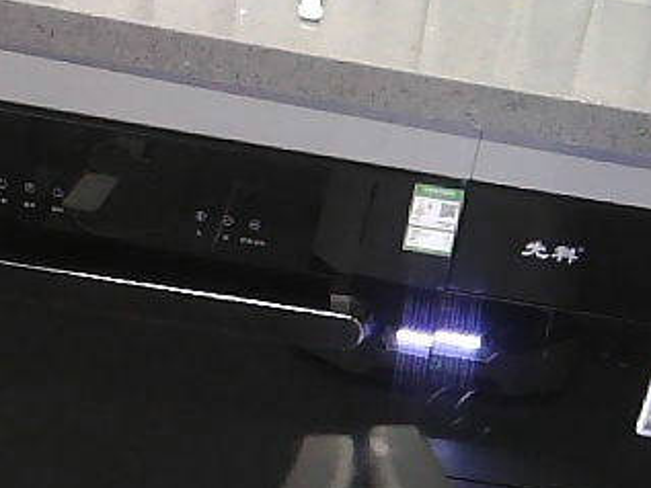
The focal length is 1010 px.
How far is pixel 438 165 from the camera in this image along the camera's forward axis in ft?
2.878

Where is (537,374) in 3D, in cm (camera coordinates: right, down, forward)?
(19.9, 12.3, 95.8)

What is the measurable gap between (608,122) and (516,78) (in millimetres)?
87

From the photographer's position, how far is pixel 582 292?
3.025 ft

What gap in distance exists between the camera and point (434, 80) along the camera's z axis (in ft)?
2.747

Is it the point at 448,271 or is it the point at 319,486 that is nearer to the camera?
the point at 319,486

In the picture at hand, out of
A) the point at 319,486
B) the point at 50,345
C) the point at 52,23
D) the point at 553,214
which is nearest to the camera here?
the point at 319,486

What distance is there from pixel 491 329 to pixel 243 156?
0.913 feet

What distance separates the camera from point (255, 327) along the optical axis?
920 mm

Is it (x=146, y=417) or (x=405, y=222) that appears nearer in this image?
(x=405, y=222)

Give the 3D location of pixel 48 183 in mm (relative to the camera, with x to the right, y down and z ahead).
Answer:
(-241, -53, 899)

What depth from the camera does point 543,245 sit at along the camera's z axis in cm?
90.4

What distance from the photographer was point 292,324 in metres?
0.911

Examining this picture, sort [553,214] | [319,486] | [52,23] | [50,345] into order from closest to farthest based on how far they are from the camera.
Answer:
[319,486], [52,23], [553,214], [50,345]

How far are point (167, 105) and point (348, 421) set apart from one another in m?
0.348

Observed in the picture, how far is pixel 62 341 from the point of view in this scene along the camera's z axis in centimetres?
95.6

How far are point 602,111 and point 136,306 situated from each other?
17.28 inches

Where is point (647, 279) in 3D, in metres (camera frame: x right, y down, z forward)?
(0.289, 0.033, 0.914)

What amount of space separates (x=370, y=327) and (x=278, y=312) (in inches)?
3.64

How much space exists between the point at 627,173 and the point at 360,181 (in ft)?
0.750

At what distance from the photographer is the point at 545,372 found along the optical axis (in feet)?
3.139

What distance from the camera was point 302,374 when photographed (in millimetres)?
966
